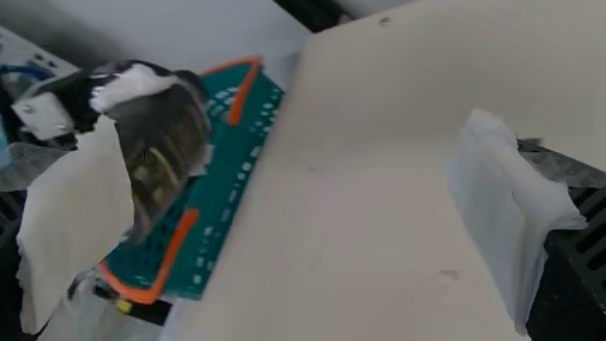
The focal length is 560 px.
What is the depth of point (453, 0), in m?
0.615
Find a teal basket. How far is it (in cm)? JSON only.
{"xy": [171, 264], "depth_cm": 69.5}
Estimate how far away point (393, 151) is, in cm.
57.4
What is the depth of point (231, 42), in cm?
104.6
